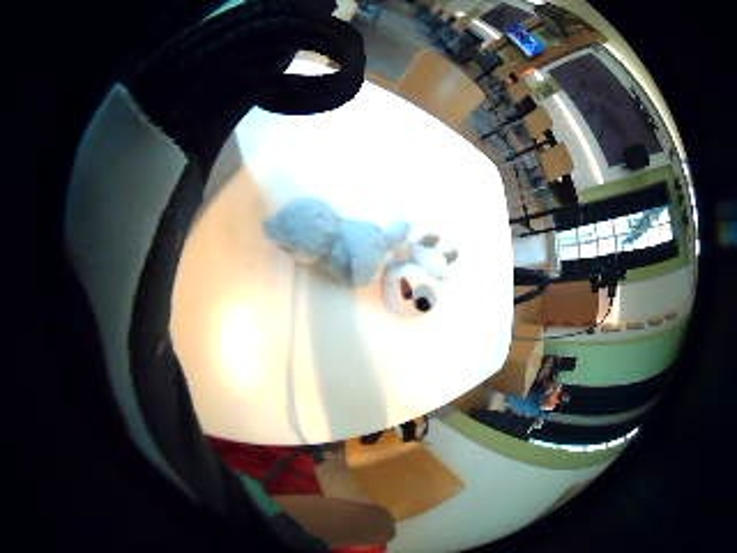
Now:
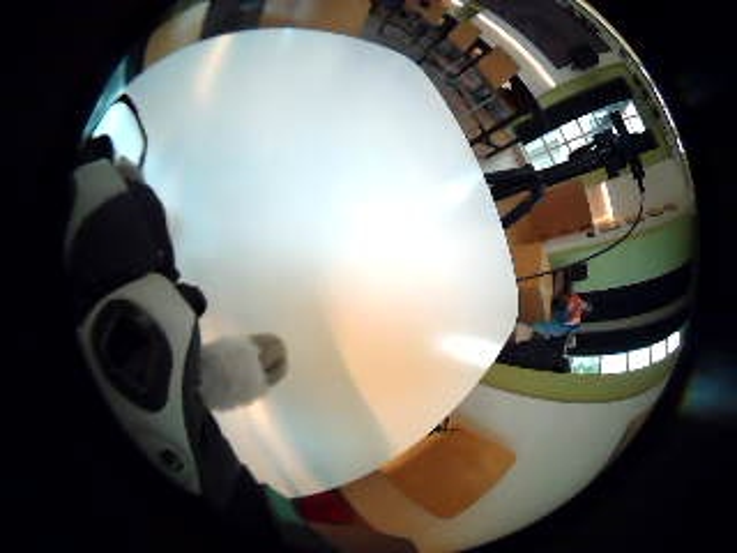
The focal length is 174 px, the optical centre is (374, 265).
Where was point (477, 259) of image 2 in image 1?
[490, 319]
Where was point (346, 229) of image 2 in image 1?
[449, 289]
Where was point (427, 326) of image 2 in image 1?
[461, 342]
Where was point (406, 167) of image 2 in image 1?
[475, 265]
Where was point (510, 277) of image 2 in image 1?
[506, 339]
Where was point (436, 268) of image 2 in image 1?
[472, 317]
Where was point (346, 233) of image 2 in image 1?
[449, 291]
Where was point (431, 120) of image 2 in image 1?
[494, 234]
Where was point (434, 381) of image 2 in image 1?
[455, 372]
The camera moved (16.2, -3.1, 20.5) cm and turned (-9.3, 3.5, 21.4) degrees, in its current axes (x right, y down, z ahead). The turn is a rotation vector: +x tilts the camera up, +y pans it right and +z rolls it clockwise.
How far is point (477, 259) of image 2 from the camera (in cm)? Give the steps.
Same point in image 1: (490, 319)
Lens distortion: too large to triangulate
Depth by eye ≈ 24.4 cm
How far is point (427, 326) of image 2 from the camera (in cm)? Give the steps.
Same point in image 1: (461, 342)
Lens distortion: too large to triangulate
Depth by eye ≈ 18.4 cm
